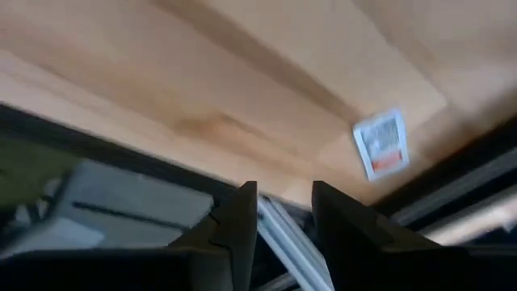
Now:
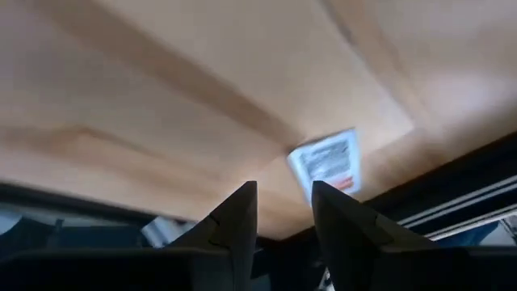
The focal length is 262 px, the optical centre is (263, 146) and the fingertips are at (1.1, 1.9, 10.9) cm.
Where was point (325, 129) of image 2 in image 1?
[378, 107]
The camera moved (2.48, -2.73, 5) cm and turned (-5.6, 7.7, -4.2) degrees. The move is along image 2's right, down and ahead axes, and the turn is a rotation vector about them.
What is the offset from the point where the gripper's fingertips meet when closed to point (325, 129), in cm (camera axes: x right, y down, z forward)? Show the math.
In image 1: (378, 107)
Lens distortion: small
Without the rotation = (378, 107) rotated by (5.6, -7.7, 4.2) degrees = (343, 90)
Shift in y = 90 - 129 = -39 px
Pixels from centre = 90 - 146 = -56 px
Depth = (focal length * move down - pixels from centre * move ahead) / shift = (262 * (-2.73) - (-56) * 5) / (-39) = (-715.26 - (-280)) / (-39) = -435.26 / (-39) = 11.2 cm
Right of the camera = (x - centre x) * depth / focal length = (325 - 263) * 11.2 / 262 = 2.7 cm
Down from the camera = (y - centre y) * depth / focal length = (129 - 146) * 11.2 / 262 = -0.7 cm
Offset = (right, down, depth) - fingertips = (2.7, -0.7, 11.2) - (1.1, 1.9, 10.9) = (1.6, -2.6, 0.3) cm
Between the fingers? no
